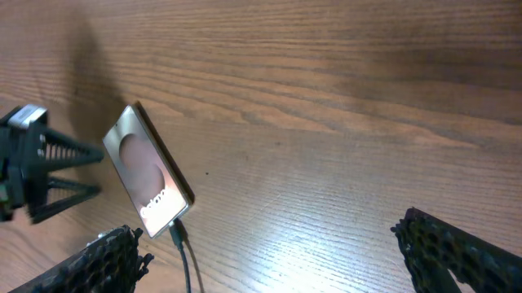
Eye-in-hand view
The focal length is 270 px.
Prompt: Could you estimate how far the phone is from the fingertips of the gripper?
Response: 263 millimetres.

